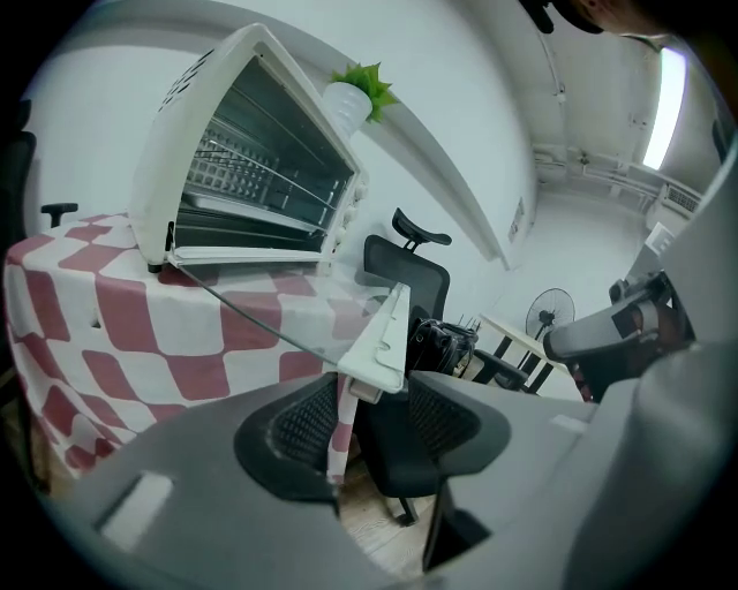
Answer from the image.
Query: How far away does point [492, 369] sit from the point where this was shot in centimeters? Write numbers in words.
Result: fifty-six centimetres
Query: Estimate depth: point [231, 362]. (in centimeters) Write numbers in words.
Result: sixteen centimetres
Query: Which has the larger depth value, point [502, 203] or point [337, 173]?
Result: point [502, 203]
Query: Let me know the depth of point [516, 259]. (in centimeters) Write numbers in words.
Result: two hundred thirteen centimetres
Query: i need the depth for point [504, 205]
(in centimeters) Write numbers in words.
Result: one hundred thirty-two centimetres
